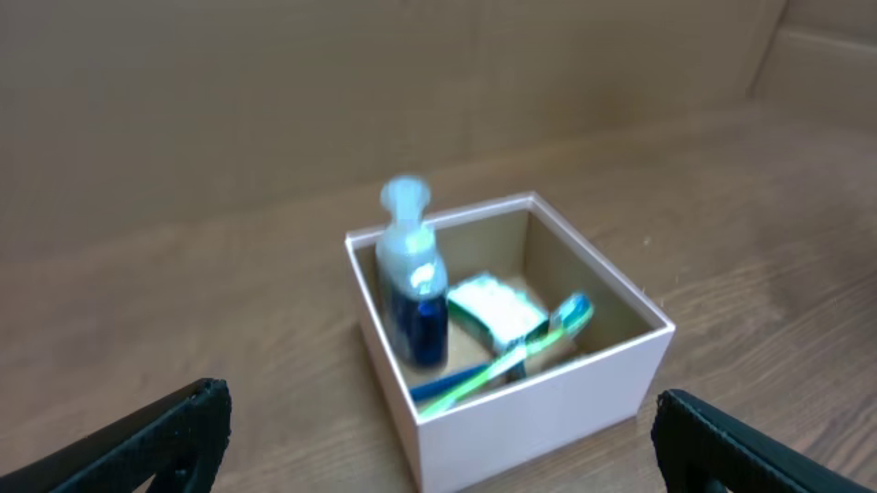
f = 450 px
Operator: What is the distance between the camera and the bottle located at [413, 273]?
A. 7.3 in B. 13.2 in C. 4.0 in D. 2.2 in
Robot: B
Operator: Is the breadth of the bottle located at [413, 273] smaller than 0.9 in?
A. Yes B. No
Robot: B
